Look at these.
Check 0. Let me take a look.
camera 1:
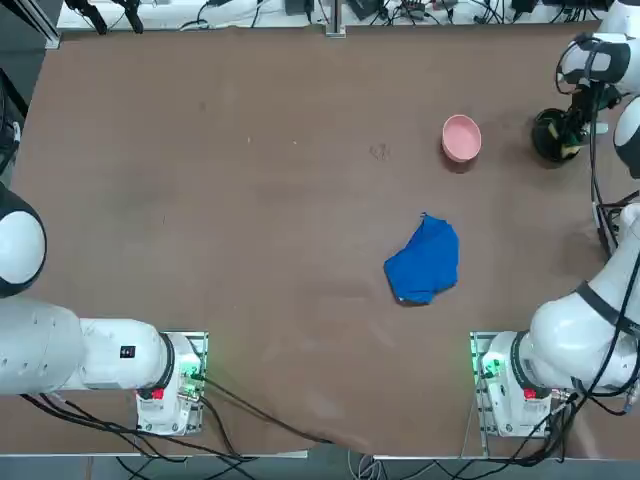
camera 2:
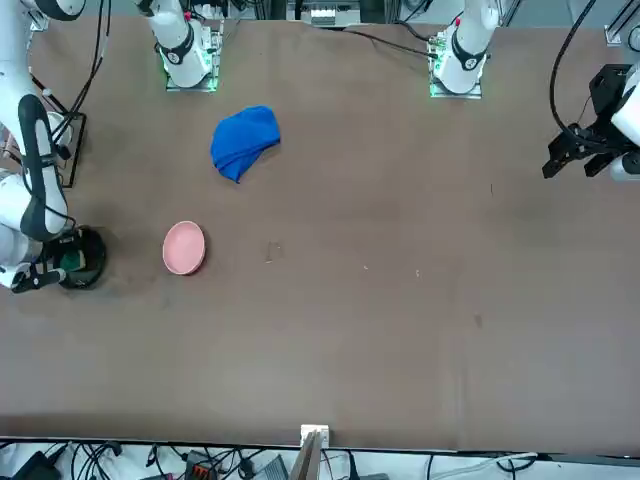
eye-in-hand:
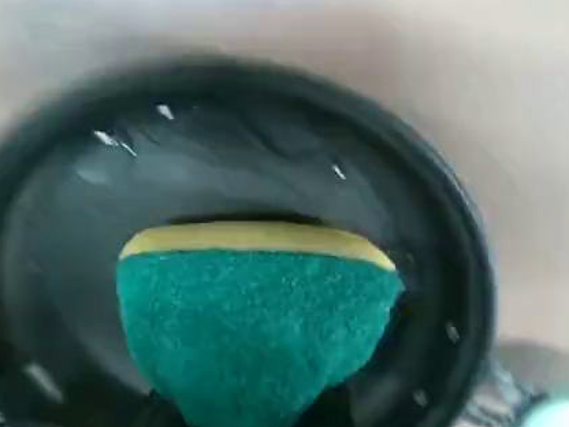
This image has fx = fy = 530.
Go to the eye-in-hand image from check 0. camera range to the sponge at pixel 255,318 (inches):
4.7
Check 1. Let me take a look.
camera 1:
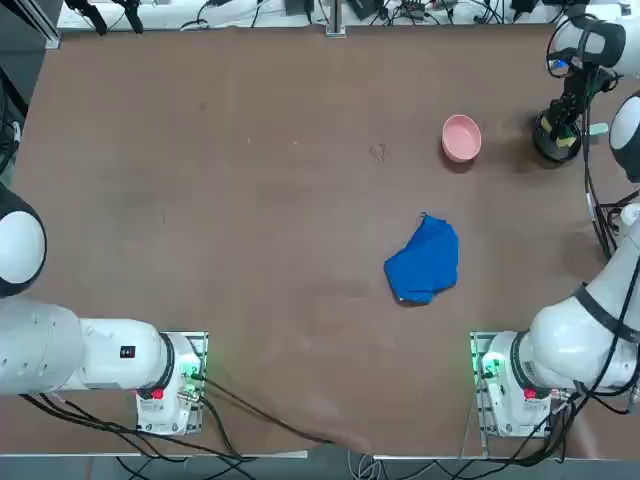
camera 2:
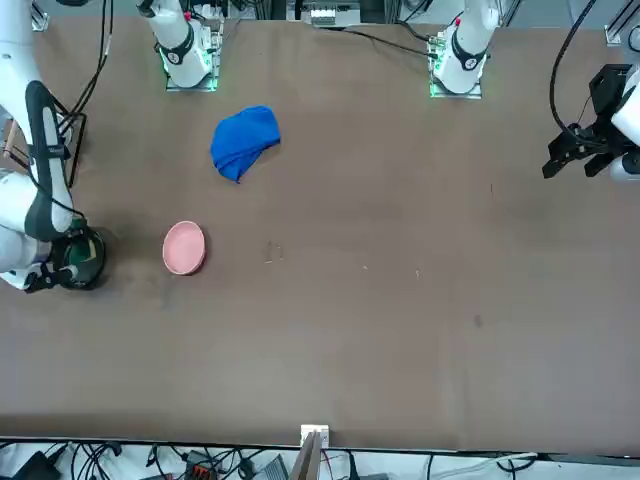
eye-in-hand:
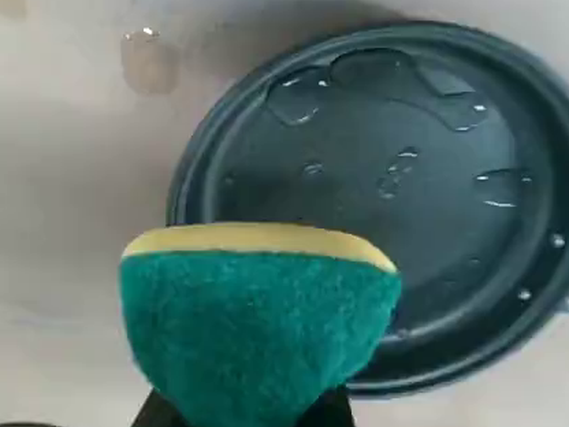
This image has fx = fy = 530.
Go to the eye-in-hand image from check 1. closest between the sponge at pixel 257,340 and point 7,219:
sponge at pixel 257,340
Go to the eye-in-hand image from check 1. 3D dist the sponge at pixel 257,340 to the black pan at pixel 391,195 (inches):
4.6
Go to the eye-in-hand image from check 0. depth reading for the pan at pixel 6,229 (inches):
6.2
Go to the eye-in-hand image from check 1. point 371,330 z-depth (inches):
4.9
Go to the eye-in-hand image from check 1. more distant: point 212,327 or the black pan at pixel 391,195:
black pan at pixel 391,195
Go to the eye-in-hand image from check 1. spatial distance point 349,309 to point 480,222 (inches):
4.9
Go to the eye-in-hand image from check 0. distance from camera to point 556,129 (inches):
6.3
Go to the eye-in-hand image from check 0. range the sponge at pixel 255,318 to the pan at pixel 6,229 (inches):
3.4
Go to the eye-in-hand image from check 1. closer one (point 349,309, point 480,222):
point 349,309
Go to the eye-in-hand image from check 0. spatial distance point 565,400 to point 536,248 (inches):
1.9
